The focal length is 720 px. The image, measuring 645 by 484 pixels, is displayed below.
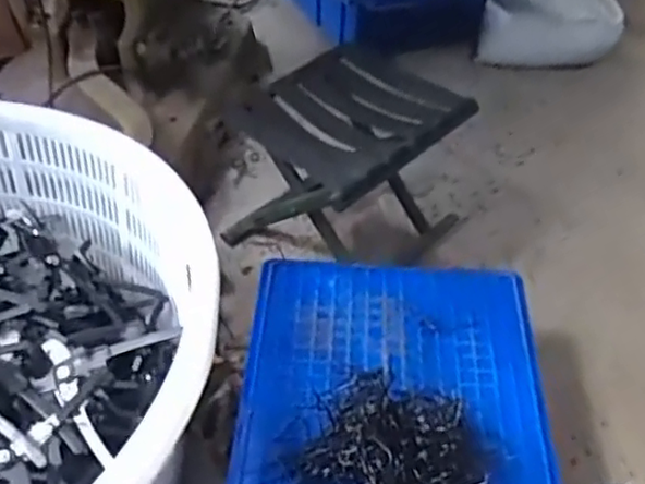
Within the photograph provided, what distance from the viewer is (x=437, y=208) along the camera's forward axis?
125.4cm

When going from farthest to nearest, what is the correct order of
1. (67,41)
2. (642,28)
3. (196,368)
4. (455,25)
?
(642,28), (455,25), (67,41), (196,368)

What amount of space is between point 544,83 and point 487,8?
214 mm

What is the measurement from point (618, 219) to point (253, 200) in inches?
24.52

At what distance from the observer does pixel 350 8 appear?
1516 mm

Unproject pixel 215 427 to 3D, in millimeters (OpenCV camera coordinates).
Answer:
(-134, 233, 913)

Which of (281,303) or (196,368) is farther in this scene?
(281,303)

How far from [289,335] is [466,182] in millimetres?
580

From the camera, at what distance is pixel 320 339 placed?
0.85 m

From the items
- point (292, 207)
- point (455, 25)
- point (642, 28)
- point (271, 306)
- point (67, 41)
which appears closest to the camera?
point (271, 306)

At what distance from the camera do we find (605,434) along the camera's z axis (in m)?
0.94

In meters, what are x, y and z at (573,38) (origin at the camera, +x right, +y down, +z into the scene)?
(0.531, -0.430, 1.510)

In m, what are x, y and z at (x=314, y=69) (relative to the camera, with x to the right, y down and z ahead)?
(-0.013, -0.273, 1.143)

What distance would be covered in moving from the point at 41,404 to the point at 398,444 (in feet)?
1.08

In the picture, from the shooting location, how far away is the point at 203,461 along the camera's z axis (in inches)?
35.63

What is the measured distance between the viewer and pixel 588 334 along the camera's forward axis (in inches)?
43.24

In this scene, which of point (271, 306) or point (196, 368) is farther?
point (271, 306)

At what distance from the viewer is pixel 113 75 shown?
49.35 inches

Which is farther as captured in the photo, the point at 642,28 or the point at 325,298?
the point at 642,28

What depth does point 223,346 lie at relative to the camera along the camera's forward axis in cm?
103.4

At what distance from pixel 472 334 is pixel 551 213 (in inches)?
18.32

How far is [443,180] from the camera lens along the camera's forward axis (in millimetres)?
1308

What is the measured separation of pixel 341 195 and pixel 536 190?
53.1 cm
